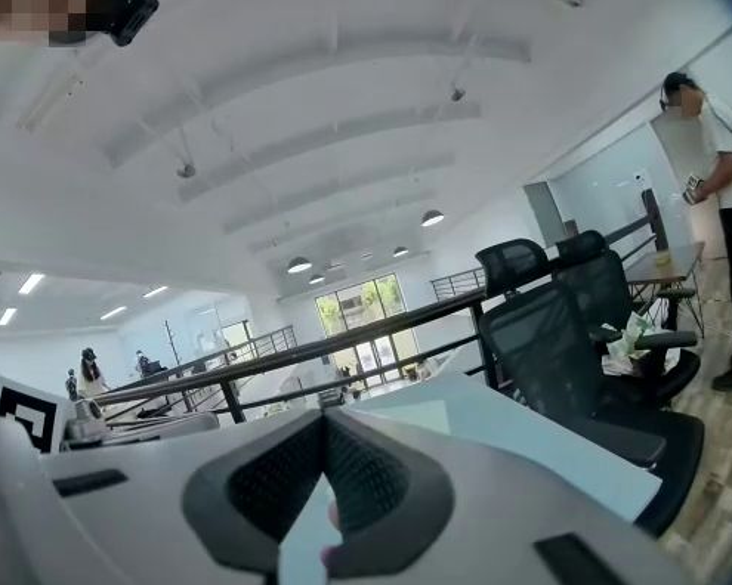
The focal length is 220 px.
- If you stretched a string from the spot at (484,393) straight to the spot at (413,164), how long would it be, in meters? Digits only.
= 5.26
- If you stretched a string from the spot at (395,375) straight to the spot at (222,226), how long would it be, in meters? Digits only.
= 8.01
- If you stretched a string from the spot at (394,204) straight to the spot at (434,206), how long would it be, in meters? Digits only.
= 1.48
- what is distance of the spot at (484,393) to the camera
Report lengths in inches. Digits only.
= 26
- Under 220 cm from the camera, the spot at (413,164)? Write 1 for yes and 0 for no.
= 0
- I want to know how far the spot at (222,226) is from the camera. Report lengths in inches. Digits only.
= 164
